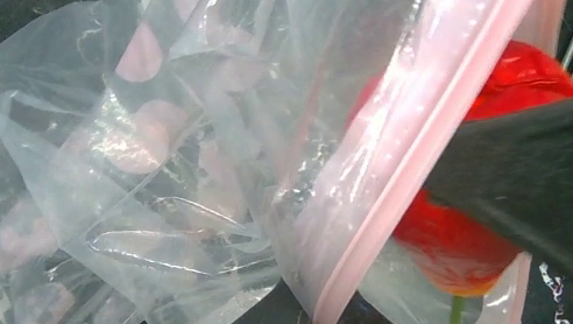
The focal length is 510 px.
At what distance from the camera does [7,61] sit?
29.1 centimetres

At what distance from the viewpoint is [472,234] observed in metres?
0.116

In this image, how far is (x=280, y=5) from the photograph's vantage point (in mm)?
279

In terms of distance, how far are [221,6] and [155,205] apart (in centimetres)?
11.7

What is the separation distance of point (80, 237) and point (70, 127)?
0.060 meters

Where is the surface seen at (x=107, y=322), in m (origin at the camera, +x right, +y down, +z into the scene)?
(-0.101, 0.091, 0.286)

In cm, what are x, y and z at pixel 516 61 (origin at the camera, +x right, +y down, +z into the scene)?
(5.4, -2.3, 11.5)

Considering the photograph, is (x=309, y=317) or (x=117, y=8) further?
(x=117, y=8)

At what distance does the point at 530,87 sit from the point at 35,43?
0.268 m

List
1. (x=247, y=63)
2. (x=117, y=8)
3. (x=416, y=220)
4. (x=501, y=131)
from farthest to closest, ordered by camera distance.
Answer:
(x=117, y=8)
(x=247, y=63)
(x=416, y=220)
(x=501, y=131)

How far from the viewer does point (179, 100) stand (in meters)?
0.290

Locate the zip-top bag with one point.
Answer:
(132, 176)

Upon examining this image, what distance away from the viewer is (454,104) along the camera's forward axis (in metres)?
0.086

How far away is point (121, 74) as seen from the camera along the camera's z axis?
0.962ft

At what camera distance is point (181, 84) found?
0.958ft

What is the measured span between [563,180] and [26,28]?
0.292 m

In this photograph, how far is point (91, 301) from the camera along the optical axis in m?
0.285

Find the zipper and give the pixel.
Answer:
(424, 118)

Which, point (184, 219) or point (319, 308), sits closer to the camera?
point (319, 308)
